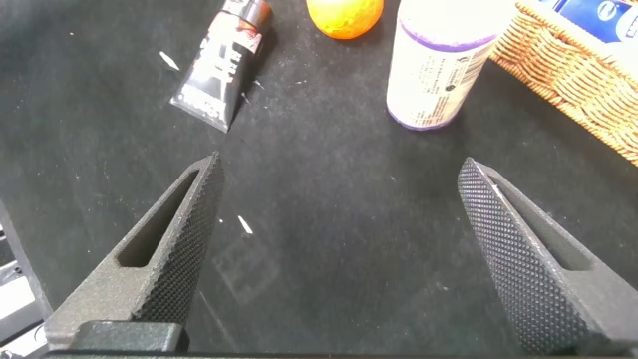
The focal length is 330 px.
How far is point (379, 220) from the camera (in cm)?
27.0
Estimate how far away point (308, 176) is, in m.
0.291
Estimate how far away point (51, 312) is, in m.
0.300
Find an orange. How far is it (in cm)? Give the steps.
Location: (344, 18)
Opposite edges: (312, 19), (378, 19)
Size in pixels = 378 - 312 = 66 px
Physical size: about 6.2 cm
Distance from the camera = focal length * physical size / size in pixels = 330 * 6.2 / 66 = 31.0 cm
